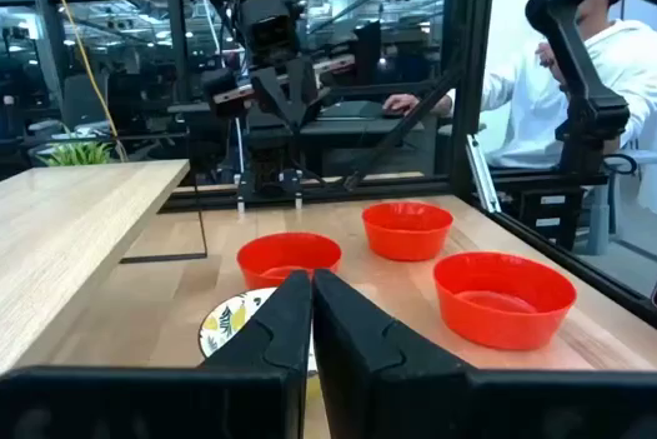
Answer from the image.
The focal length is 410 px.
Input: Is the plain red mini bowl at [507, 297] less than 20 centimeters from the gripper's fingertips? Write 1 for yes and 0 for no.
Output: 0
